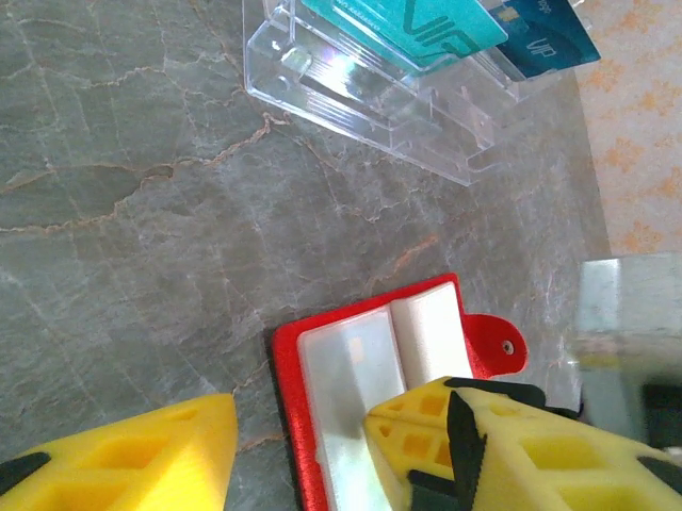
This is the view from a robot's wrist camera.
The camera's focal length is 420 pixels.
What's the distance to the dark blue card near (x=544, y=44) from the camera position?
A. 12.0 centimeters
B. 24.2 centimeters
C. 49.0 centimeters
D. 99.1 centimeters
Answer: B
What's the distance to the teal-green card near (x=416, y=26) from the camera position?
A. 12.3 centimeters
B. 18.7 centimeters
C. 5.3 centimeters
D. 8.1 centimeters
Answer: B
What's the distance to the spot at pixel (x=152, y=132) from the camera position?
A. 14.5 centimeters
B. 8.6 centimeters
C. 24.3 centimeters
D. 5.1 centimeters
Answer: A
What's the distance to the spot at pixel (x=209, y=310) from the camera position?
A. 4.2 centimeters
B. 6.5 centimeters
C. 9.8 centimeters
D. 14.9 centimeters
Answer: D
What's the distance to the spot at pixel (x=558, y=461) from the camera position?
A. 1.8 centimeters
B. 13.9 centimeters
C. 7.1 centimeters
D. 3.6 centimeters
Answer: C
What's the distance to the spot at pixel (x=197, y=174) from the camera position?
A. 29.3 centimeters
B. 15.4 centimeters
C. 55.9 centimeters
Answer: B
